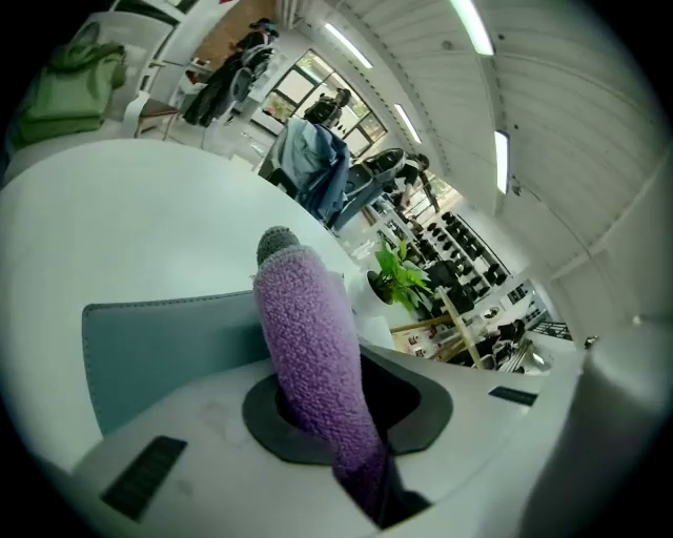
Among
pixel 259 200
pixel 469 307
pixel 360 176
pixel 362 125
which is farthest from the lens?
pixel 362 125

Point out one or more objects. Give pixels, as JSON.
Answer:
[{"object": "notebook cover", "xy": [168, 342]}, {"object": "cloth", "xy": [304, 348]}]

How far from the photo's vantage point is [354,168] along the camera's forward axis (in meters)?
1.651

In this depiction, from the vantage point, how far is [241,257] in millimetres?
134

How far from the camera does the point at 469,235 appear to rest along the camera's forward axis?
2.747 m

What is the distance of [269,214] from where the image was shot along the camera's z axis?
0.203m

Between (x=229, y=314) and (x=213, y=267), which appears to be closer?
(x=229, y=314)

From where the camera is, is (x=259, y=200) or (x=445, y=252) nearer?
(x=259, y=200)

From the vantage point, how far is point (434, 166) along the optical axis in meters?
3.741

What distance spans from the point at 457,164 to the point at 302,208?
15.342 ft

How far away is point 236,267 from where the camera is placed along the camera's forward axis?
12.5cm

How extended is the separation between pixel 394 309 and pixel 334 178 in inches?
74.73

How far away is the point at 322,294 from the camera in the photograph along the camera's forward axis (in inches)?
2.41

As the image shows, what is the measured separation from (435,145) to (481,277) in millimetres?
3262

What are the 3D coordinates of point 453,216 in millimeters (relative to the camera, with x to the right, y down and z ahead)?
(2553, -1153, 3010)

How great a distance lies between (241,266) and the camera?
12.9 cm

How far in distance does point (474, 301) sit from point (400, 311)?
120.0 cm

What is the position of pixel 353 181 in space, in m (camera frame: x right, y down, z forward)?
(0.168, -1.000, 1.680)
